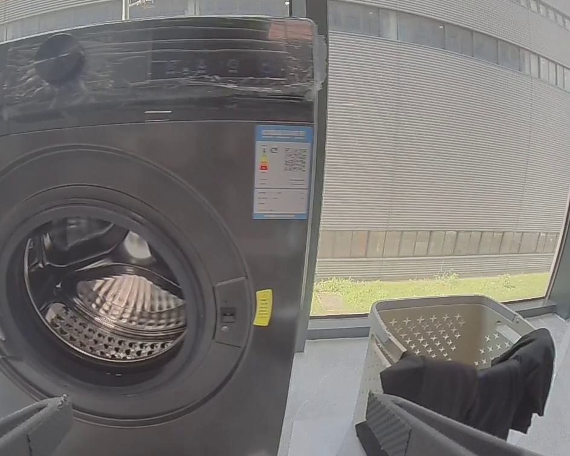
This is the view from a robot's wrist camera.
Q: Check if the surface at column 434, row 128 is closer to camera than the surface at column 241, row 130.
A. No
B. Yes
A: A. No
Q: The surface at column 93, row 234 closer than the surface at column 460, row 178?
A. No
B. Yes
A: B. Yes
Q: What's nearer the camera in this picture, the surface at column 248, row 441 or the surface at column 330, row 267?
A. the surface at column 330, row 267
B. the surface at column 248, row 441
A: B. the surface at column 248, row 441
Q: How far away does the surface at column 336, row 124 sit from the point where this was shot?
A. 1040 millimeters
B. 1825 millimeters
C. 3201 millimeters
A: A. 1040 millimeters
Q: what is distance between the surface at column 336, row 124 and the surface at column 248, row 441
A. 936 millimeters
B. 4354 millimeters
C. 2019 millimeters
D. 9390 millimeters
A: A. 936 millimeters
